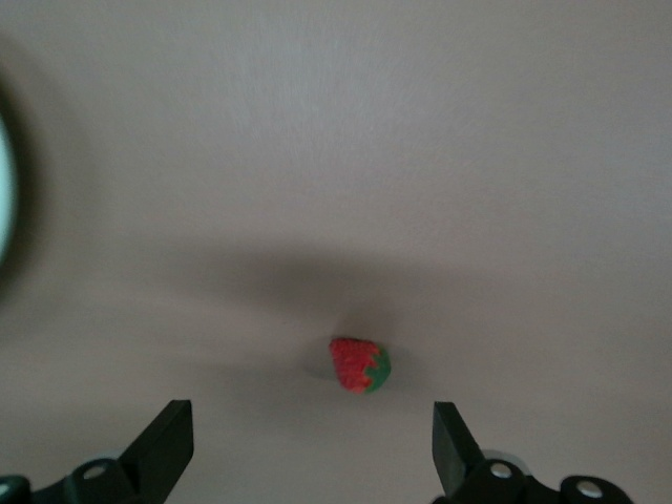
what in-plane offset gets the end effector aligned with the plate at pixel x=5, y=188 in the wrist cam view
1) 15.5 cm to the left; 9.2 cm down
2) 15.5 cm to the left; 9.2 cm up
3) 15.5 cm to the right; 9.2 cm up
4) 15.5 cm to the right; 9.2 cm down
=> 2)
